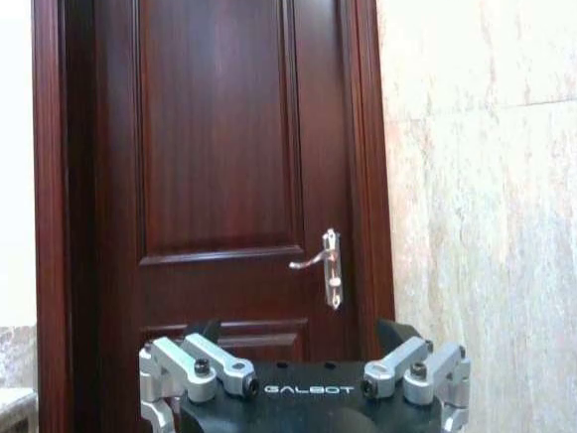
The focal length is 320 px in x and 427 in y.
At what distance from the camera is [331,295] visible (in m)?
0.789

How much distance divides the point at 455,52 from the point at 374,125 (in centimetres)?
21.5

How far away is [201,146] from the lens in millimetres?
849

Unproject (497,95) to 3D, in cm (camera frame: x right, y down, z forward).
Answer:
(44.7, -19.4, 69.9)

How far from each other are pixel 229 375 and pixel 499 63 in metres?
0.797

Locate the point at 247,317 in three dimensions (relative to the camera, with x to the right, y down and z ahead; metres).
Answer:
(-0.101, 0.190, 0.813)

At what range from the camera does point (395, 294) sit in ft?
2.274

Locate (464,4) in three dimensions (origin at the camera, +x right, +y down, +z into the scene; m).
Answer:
(0.385, -0.348, 0.714)

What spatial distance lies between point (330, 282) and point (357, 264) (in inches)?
3.41

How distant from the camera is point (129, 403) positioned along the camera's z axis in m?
0.828

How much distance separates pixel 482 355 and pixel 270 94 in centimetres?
65.6

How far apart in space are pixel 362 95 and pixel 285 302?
40.8 centimetres

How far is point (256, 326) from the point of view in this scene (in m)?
0.811

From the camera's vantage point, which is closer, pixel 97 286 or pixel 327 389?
pixel 327 389

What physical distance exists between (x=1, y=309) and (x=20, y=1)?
57.7 centimetres

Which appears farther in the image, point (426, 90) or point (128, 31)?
point (128, 31)

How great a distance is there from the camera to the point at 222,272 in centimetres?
82.5

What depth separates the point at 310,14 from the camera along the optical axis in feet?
2.759

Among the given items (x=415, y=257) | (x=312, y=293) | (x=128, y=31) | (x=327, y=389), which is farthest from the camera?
(x=128, y=31)

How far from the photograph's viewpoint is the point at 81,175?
0.809 m

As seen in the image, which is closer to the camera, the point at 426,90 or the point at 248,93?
the point at 426,90

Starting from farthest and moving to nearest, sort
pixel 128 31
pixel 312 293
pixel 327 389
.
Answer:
pixel 128 31
pixel 312 293
pixel 327 389

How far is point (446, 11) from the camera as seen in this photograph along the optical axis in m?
0.717
